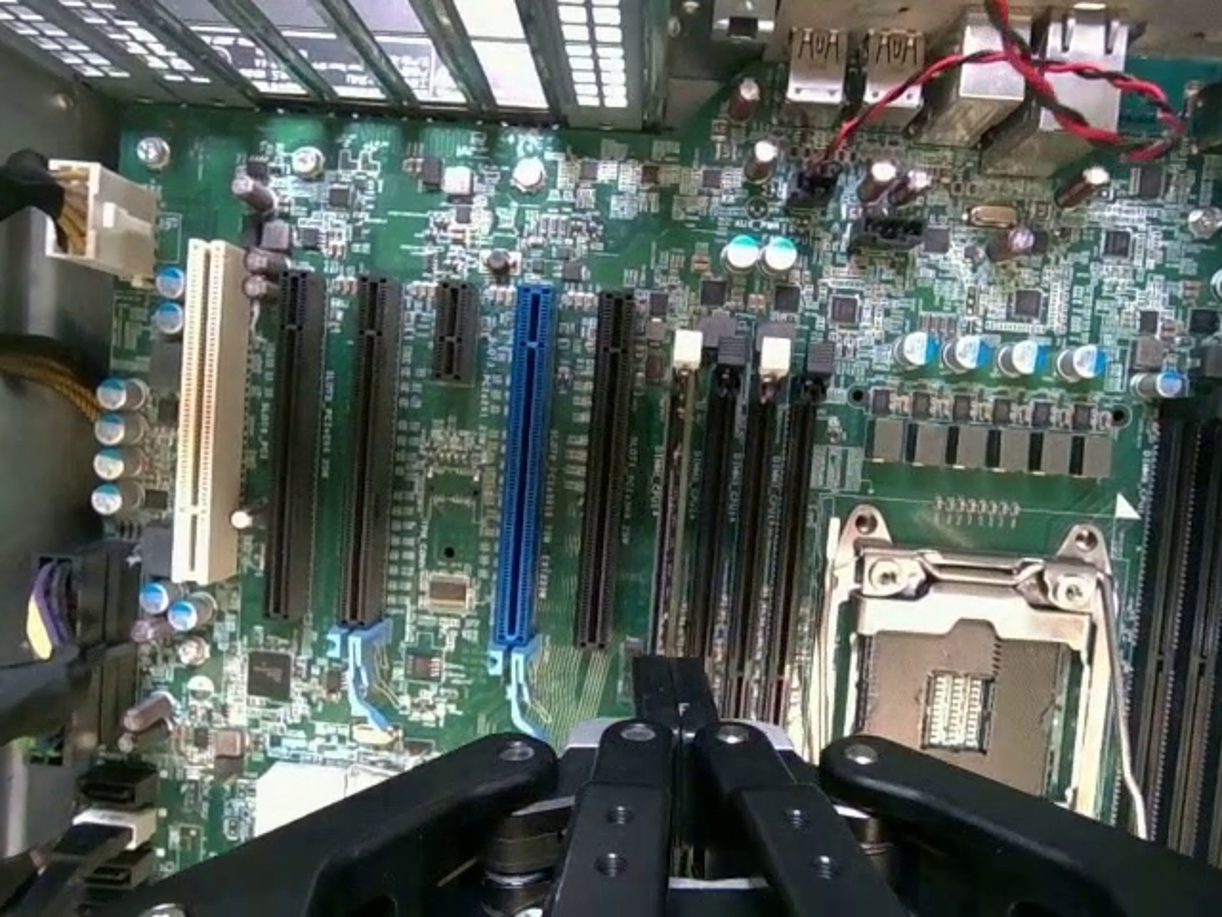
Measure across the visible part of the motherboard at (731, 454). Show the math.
Real span ≈ 27.3 cm
Edges: (99, 489), (1155, 431)
Apparent span = √((1155 − 99)² + (489 − 431)²) = 1058 px
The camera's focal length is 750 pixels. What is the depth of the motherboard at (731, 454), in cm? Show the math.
Depth = focal length × real span ÷ apparent span = 750 × 27.3 ÷ 1058 = 19.4 cm
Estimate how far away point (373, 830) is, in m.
0.085
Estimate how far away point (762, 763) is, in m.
0.105
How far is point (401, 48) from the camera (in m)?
0.162
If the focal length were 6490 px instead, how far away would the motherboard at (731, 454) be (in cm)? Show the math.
Depth = focal length × real span ÷ apparent span = 6490 × 27.3 ÷ 1058 = 167.5 cm
